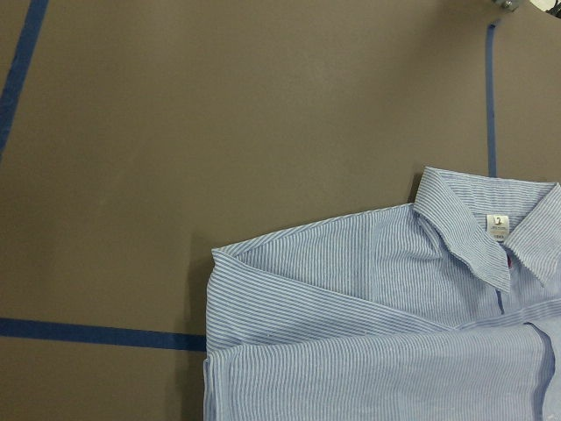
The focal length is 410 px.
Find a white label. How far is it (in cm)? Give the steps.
Position in the image: (497, 223)
Endpoints: (497, 215), (497, 241)
Apparent size = 241 - 215 = 26 px
Real size ≈ 2.5 cm
Distance from the camera = focal length × real size / apparent size = 410 × 2.5 / 26 = 39.4 cm
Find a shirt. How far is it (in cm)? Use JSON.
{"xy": [417, 267], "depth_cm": 33.5}
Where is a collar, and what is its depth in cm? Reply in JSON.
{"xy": [449, 197], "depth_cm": 35.1}
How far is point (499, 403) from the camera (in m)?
0.33
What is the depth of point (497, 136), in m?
0.40
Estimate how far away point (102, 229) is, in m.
0.26
